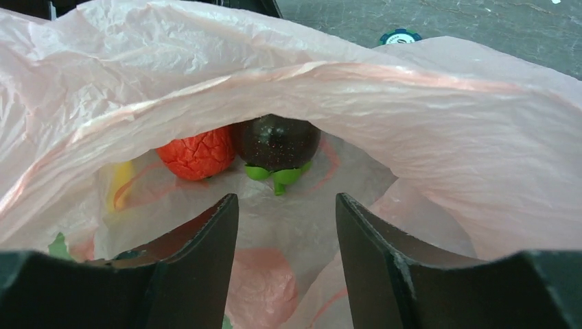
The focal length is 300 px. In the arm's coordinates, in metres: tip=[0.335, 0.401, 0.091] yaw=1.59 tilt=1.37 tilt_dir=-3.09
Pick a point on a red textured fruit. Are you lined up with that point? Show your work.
Red textured fruit: pixel (198, 154)
Spot straight below the gripper: (304, 236)
Error right in the picture ≈ -0.066 m
Error up in the picture ≈ 0.047 m
Picture right, in the arm's axes = (cos(yaw), sin(yaw)) = (cos(1.59), sin(1.59)) = (-0.019, 1.000)
Picture up, in the arm's axes = (-sin(yaw), cos(yaw)) = (-1.000, -0.019)
Move = error right · picture right + error up · picture up = -0.066 · (-0.019, 1.000) + 0.047 · (-1.000, -0.019) = (-0.046, -0.067) m
Goal = tip + move = (0.335, 0.401) + (-0.046, -0.067) = (0.289, 0.334) m
Length of the move = √((-0.046)² + (-0.067)²) = 0.081 m
Lined up (within 0.02 m)? 0.081 ≥ 0.02, so no
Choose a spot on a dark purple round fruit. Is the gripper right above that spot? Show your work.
Dark purple round fruit: pixel (275, 142)
Spot straight below the gripper: (304, 236)
Error right in the picture ≈ -0.010 m
Error up in the picture ≈ 0.044 m
Picture right, in the arm's axes = (cos(yaw), sin(yaw)) = (cos(1.59), sin(1.59)) = (-0.019, 1.000)
Picture up, in the arm's axes = (-sin(yaw), cos(yaw)) = (-1.000, -0.019)
Move = error right · picture right + error up · picture up = -0.010 · (-0.019, 1.000) + 0.044 · (-1.000, -0.019) = (-0.044, -0.011) m
Goal = tip + move = (0.335, 0.401) + (-0.044, -0.011) = (0.291, 0.390) m
Length of the move = √((-0.044)² + (-0.011)²) = 0.045 m
Lined up (within 0.02 m)? 0.045 ≥ 0.02, so no
